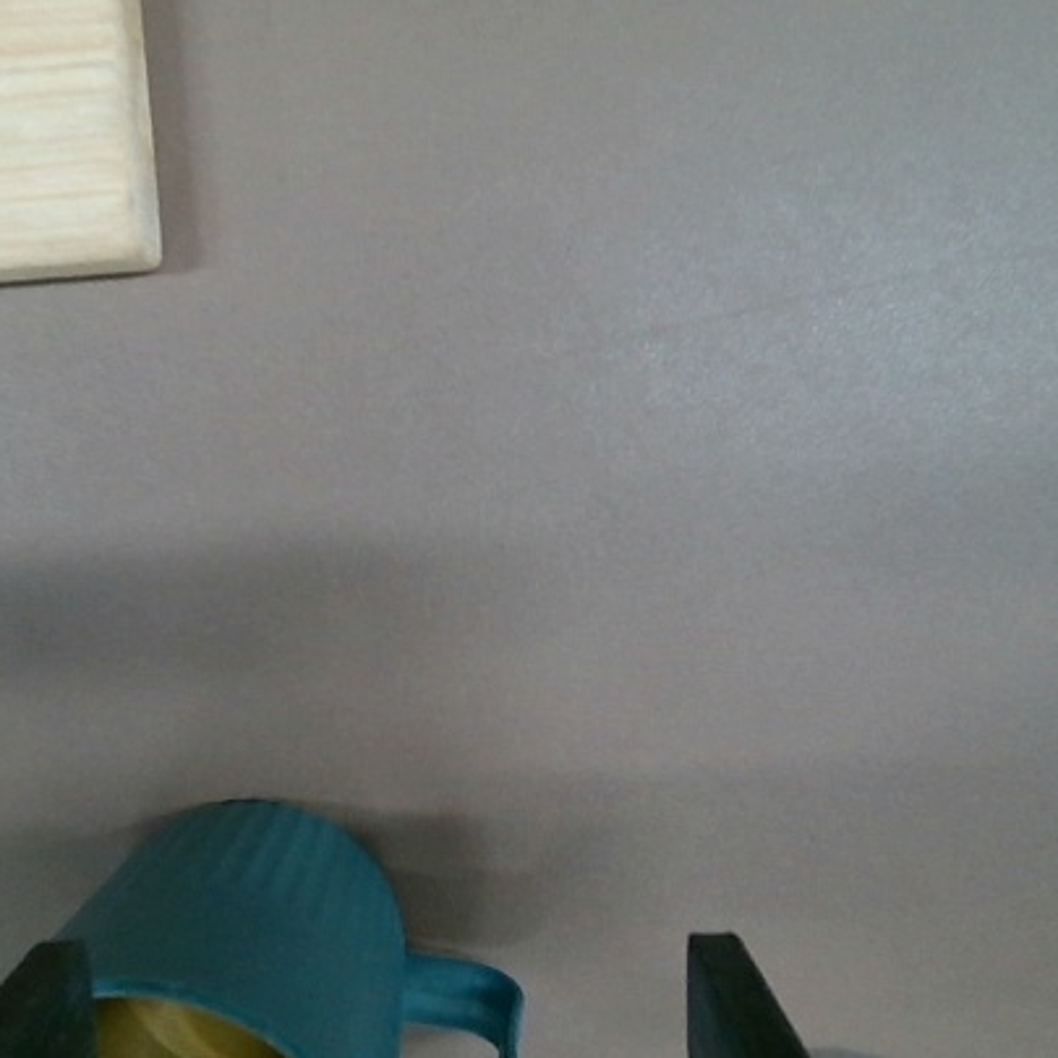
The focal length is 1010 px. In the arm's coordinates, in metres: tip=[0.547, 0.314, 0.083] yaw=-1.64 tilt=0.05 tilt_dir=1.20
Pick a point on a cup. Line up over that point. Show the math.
Cup: pixel (257, 975)
Where the gripper would land: (427, 796)
Gap right in the picture ≈ -0.026 m
Gap up in the picture ≈ -0.010 m
Picture right, in the arm's axes = (cos(yaw), sin(yaw)) = (cos(-1.64), sin(-1.64)) = (-0.069, -0.998)
Picture up, in the arm's axes = (-sin(yaw), cos(yaw)) = (0.998, -0.069)
Move = gap right × picture right + gap up × picture up = -0.026 × (-0.069, -0.998) + (-0.010) × (0.998, -0.069) = (-0.008, 0.027) m
New position = tip + move = (0.547, 0.314) + (-0.008, 0.027) = (0.539, 0.341) m
Distance to move = √((-0.008)² + 0.027²) = 0.028 m
Already lined up (within 0.02 m)? 0.028 ≥ 0.02, so no
